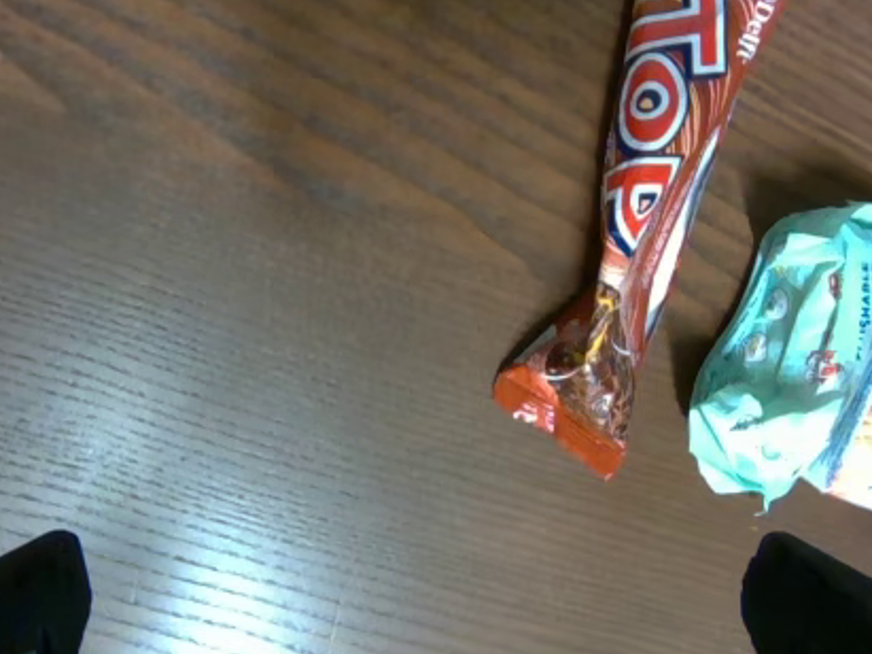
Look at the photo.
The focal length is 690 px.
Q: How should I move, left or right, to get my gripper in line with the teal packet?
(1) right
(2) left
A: (1) right
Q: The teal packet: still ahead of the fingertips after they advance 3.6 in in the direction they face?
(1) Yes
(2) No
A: (1) Yes
